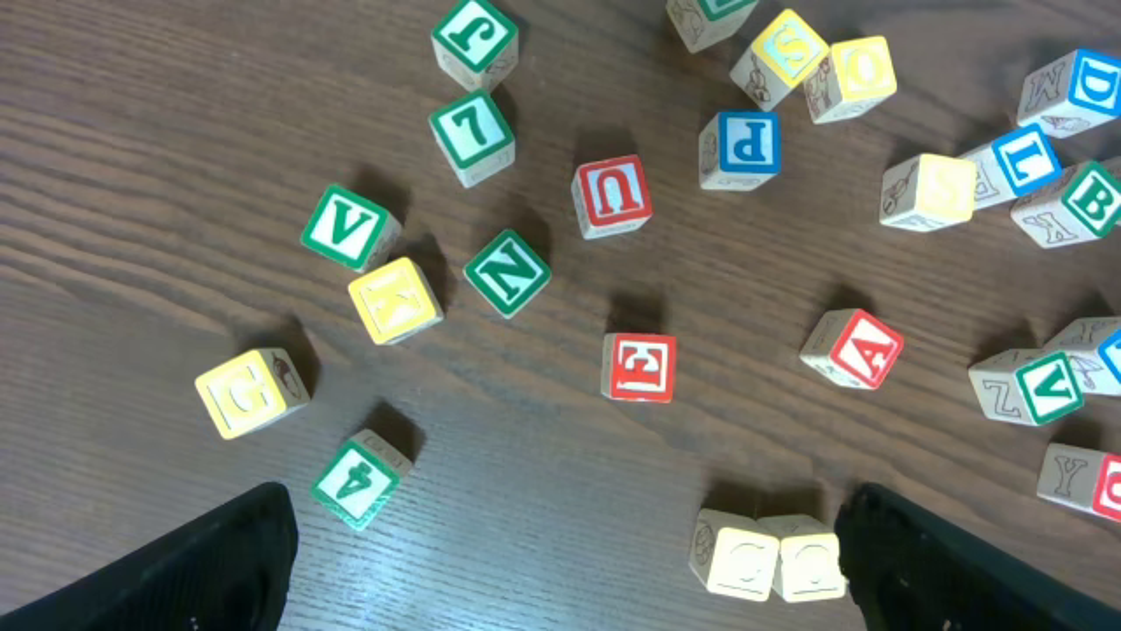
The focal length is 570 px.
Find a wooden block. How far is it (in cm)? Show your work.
Location: (473, 132)
Opposite edges: (446, 154), (504, 121)
Size in pixels = sqrt((504 - 446)^2 + (154 - 121)^2) = 67 px
Actual size: about 3.0 cm
Distance from the camera = focal length * actual size / size in pixels = 570 * 3.0 / 67 = 25.5 cm
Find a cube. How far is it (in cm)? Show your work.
Location: (356, 484)
Opposite edges: (334, 512), (388, 443)
Size in pixels = sqrt((388 - 334)^2 + (512 - 443)^2) = 88 px
Actual size: about 3.7 cm
Distance from the camera = focal length * actual size / size in pixels = 570 * 3.7 / 88 = 24.0 cm
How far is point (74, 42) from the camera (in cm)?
27.5
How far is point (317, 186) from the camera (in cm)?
28.1
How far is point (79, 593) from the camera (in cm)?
6.0
